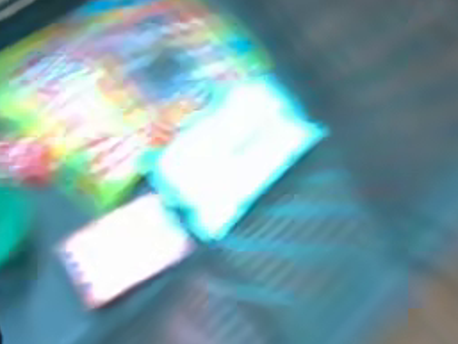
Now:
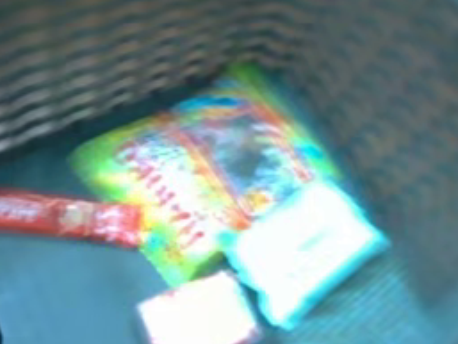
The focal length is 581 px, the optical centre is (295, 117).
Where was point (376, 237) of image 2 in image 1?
[314, 133]
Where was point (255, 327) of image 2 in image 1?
[186, 244]
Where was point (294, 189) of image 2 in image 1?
[220, 92]
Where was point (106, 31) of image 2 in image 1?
out of view
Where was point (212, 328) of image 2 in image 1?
[141, 254]
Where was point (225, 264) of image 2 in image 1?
[146, 186]
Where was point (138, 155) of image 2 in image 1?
[36, 79]
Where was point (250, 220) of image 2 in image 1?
[172, 134]
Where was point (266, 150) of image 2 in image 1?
[183, 53]
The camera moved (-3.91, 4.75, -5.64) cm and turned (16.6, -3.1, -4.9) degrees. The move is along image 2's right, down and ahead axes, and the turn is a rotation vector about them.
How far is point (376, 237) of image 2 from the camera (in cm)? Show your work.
In image 1: (314, 133)
Lens distortion: small
With the camera's turn undone = (314, 133) rotated by (-16.6, 3.1, 4.9) degrees = (339, 311)
Shift in y = 311 - 237 = 74 px
Pixels from centre = 311 - 117 = 194 px
Depth = (focal length * move down - pixels from centre * move ahead) / shift = (581 * 4.75 - 194 * (-5.64)) / 74 = (2759.75 - (-1094.16)) / 74 = 3853.91 / 74 = 52.1 cm
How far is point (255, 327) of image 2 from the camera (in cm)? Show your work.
In image 1: (186, 244)
Lens distortion: small
With the camera's turn undone = (186, 244) rotated by (-16.6, 3.1, 4.9) degrees = (189, 426)
Shift in y = 426 - 327 = 99 px
Pixels from centre = 426 - 117 = 309 px
Depth = (focal length * move down - pixels from centre * move ahead) / shift = (581 * 4.75 - 309 * (-5.64)) / 99 = (2759.75 - (-1742.76)) / 99 = 4502.51 / 99 = 45.5 cm
